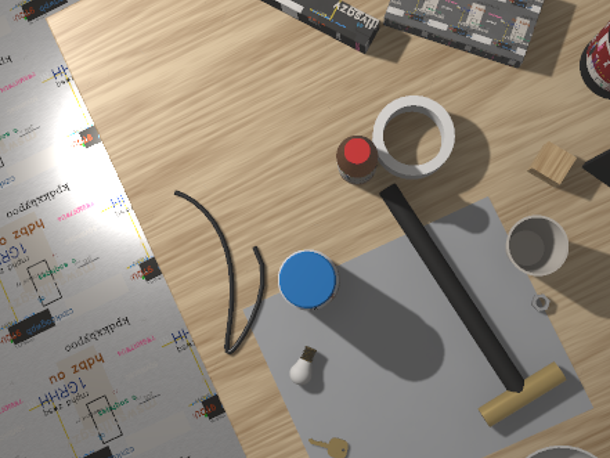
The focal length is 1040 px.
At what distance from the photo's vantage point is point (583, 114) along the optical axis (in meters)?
1.34

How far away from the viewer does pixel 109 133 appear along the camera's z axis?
1.37 metres

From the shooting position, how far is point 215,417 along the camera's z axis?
7.445 ft

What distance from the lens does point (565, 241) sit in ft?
4.10

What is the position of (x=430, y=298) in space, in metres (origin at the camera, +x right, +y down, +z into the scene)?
(0.159, 0.087, 1.336)

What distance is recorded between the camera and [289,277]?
3.953 ft

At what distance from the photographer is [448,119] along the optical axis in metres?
1.30

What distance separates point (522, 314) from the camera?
4.362 feet

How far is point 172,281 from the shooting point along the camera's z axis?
1354 millimetres

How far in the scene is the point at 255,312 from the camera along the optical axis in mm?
1340
